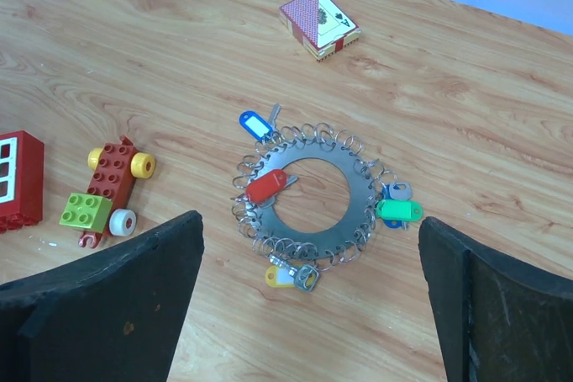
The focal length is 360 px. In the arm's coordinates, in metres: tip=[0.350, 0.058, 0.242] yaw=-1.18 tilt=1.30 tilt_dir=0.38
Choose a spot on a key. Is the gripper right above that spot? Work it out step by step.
Key: at (305, 273)
Going straight down, the gripper lands at: (313, 289)
Offset right in the picture ≈ -0.009 m
Offset up in the picture ≈ 0.016 m
Picture right, in the arm's axes = (cos(yaw), sin(yaw)) = (cos(-1.18), sin(-1.18)) = (0.381, -0.925)
Picture up, in the arm's axes = (-sin(yaw), cos(yaw)) = (0.925, 0.381)
Move = offset right · picture right + offset up · picture up = -0.009 · (0.381, -0.925) + 0.016 · (0.925, 0.381) = (0.011, 0.014) m
New position = tip + move = (0.350, 0.058) + (0.011, 0.014) = (0.361, 0.072) m
Length of the move = √(0.011² + 0.014²) = 0.018 m
Lined up (within 0.02 m)? 0.018 < 0.02, so yes
